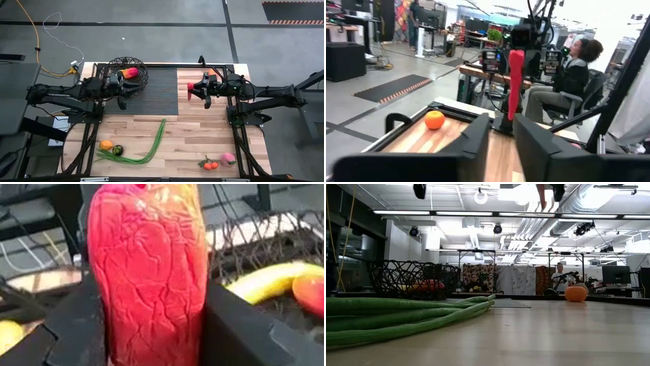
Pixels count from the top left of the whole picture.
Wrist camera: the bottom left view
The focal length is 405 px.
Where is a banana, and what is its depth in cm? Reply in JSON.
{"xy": [269, 284], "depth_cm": 60.2}
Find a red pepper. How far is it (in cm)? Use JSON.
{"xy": [145, 294], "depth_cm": 8.4}
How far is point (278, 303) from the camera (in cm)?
60.8
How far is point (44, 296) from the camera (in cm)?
75.3
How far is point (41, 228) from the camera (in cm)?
107.4
